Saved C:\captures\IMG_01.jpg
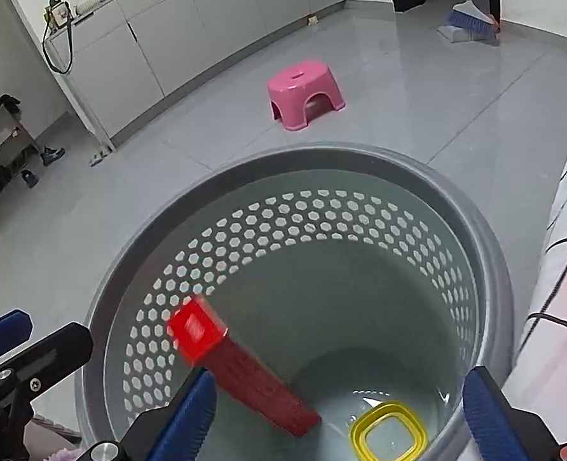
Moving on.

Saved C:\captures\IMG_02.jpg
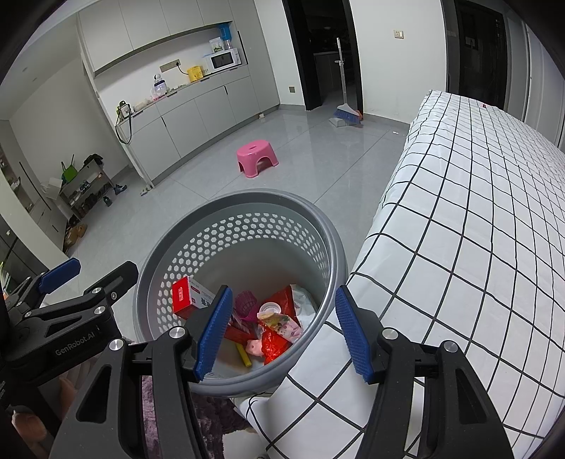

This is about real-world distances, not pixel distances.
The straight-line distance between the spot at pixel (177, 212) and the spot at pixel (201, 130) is 1.155 meters.
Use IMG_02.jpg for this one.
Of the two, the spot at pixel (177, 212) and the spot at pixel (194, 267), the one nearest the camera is the spot at pixel (194, 267).
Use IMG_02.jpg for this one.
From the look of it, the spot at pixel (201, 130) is 2.095 meters from the camera.
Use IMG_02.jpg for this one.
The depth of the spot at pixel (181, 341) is 0.070 meters.
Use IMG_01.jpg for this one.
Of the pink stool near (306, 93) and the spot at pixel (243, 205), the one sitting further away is the pink stool near (306, 93).
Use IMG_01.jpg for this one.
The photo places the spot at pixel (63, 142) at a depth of 2.754 meters.
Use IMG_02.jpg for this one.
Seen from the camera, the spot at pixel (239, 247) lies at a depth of 0.369 meters.
